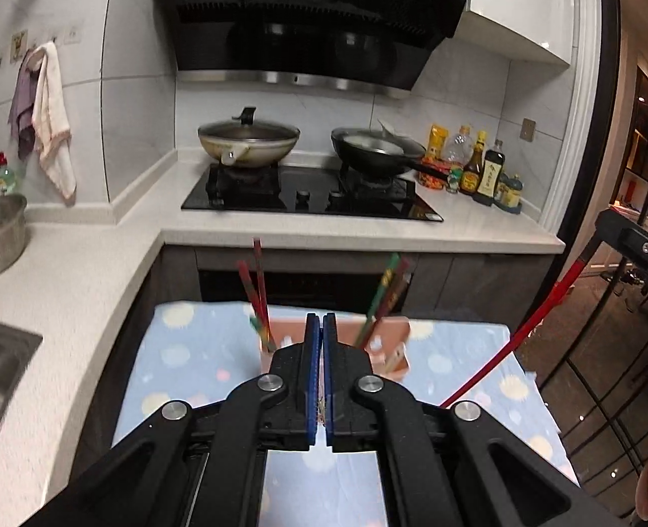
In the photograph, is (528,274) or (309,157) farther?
(309,157)

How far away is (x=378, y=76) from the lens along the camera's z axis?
981 millimetres

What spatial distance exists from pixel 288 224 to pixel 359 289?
0.911 feet

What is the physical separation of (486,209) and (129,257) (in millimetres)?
1182

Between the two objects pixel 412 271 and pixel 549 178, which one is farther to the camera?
pixel 549 178

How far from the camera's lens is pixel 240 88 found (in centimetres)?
101.8

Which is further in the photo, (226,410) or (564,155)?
(564,155)

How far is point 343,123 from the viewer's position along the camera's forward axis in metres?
1.156

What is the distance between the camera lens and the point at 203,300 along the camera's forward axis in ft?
2.706

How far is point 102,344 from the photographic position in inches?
14.74

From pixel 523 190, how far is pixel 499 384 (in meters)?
1.002

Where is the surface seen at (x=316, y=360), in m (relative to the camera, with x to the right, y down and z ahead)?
(-0.002, 0.031, 0.096)

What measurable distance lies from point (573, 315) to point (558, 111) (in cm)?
180.8

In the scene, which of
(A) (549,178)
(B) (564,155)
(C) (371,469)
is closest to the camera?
(C) (371,469)

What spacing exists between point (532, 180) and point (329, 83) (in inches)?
36.23

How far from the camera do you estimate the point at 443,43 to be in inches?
39.34

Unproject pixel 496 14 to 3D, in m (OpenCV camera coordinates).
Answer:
(0.543, -0.753, 0.614)

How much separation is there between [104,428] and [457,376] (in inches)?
23.71

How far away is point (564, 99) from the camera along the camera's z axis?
79.3 cm

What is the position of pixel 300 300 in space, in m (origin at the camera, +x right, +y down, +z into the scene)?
(-0.065, 0.103, 0.864)

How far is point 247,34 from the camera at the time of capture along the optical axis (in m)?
0.790

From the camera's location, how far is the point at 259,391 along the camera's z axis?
3.03 inches

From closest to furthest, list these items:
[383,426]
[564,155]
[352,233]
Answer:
[383,426]
[352,233]
[564,155]
